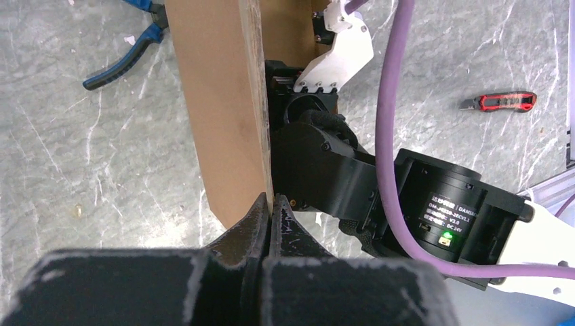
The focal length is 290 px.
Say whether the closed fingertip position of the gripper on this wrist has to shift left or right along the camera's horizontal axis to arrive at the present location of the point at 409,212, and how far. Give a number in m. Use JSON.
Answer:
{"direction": "right", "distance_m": 0.090}

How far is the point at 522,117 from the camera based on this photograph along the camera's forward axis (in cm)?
58.1

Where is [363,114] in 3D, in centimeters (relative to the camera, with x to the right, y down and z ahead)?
(12.2, -8.1, 46.9)

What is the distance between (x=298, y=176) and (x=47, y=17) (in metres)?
0.35

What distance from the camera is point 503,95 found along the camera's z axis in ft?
1.74

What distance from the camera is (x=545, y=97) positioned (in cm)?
59.0

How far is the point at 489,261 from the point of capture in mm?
188

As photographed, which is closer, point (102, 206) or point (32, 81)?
point (32, 81)

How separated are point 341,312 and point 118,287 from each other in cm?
2.4

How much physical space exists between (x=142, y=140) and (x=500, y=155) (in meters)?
0.65

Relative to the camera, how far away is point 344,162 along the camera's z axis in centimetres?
16.3

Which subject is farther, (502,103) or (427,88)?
(502,103)

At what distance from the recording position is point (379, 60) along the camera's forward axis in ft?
1.51

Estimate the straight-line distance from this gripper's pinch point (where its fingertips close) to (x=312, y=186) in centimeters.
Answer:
3.2

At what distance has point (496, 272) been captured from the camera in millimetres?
181

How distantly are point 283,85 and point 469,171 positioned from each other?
0.16m

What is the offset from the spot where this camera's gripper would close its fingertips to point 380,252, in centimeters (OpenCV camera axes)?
(7.5, 4.7, 6.5)

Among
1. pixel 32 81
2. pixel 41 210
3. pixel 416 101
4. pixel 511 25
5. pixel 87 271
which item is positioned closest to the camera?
pixel 87 271

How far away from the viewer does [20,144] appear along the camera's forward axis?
33.9cm

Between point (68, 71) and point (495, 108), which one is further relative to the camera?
point (495, 108)

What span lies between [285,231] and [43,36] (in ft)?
1.30

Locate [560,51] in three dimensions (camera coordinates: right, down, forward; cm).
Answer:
(54.5, -22.4, 57.8)

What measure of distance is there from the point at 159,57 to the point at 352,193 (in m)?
0.32

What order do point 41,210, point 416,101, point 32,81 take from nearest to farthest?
point 32,81 → point 41,210 → point 416,101

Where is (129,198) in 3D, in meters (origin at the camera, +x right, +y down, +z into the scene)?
(-0.209, 0.045, 0.387)

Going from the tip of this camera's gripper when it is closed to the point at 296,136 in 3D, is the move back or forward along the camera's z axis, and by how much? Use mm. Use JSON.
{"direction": "forward", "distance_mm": 35}

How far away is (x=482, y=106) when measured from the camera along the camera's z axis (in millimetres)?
521
